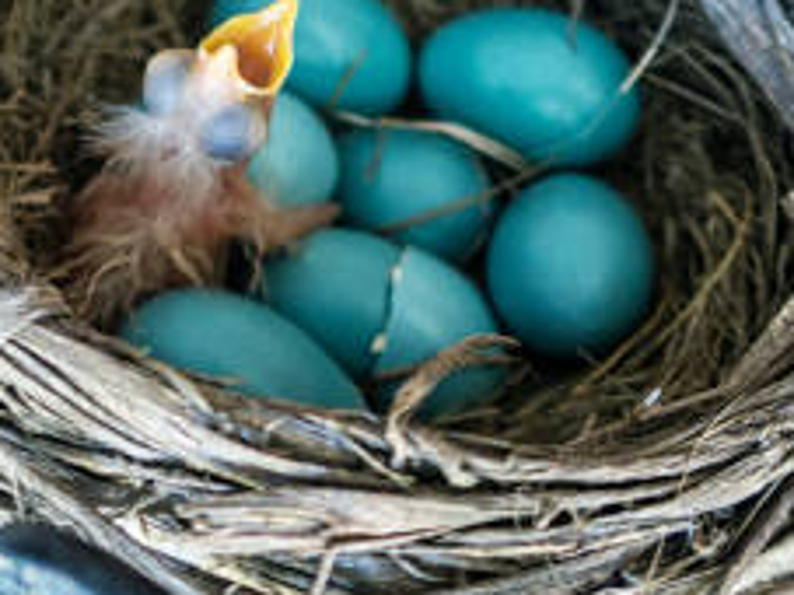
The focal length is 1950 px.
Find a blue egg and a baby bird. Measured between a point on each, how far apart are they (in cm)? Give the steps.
Blue egg: at (239, 348), depth ≈ 21.2 cm
Baby bird: at (187, 169), depth ≈ 22.9 cm
Difference across the image ≈ 1.9 cm
Depth difference = 22.9 - 21.2 = 1.7 cm
Distance = √(difference across the image² + depth difference²) = √(1.9² + 1.7²) = 2.5 cm
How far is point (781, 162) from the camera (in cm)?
22.4
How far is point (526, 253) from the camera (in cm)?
23.4
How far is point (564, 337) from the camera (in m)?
0.233
